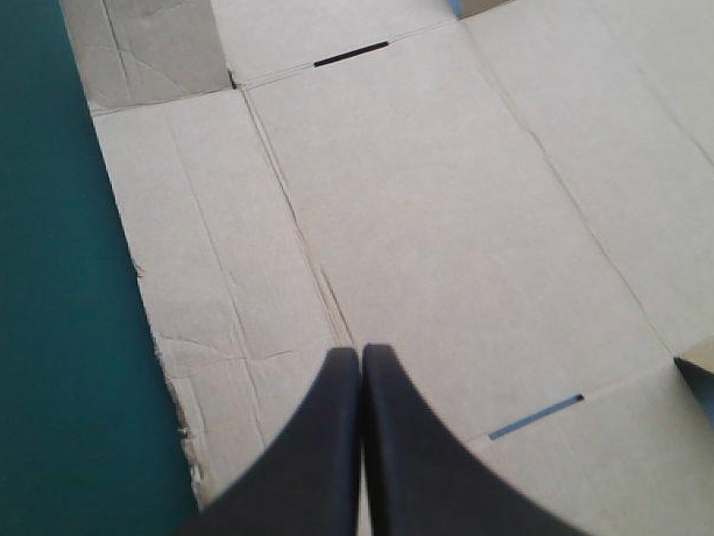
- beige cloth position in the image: beige cloth not found
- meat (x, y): not in view
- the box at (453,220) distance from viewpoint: 37.6 cm
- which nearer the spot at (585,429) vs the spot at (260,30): the spot at (585,429)
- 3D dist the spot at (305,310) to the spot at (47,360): 15.2 cm
